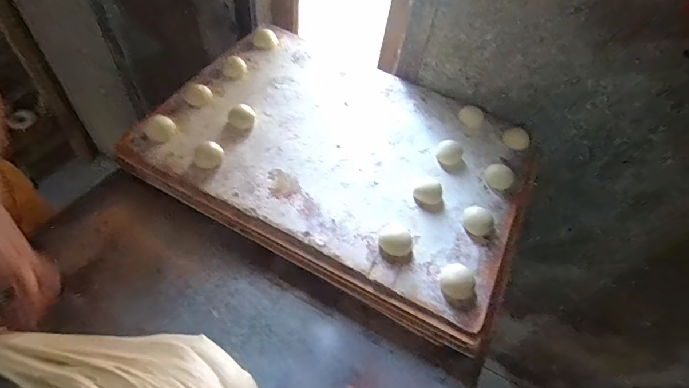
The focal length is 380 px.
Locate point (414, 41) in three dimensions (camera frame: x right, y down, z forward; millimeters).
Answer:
(133, -289, 724)

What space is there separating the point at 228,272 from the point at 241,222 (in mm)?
72

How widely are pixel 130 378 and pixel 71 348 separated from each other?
0.078m

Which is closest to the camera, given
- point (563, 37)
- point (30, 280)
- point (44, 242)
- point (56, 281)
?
point (30, 280)

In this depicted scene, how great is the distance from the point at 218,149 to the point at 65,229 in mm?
238

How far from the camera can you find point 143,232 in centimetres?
56.1

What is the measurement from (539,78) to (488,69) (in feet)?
0.288

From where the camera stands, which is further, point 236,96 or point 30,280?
point 236,96

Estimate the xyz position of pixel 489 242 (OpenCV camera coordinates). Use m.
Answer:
(0.212, 0.071, 0.557)

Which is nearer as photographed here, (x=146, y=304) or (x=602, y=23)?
(x=146, y=304)

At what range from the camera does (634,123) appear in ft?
2.048

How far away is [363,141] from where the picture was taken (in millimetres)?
652

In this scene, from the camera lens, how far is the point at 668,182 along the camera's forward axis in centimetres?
65.9

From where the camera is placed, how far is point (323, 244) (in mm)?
525

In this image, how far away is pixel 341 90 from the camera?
2.399 ft

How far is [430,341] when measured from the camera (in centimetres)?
50.8

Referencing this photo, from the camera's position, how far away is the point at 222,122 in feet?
2.080

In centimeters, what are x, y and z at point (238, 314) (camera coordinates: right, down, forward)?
(-14.0, 15.9, 50.4)

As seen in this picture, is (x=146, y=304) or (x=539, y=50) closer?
(x=146, y=304)

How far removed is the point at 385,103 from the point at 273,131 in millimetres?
220

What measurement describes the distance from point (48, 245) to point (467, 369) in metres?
0.583

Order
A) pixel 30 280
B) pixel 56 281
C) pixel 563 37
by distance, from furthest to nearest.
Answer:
pixel 563 37 > pixel 56 281 > pixel 30 280

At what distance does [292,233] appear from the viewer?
1.742 ft
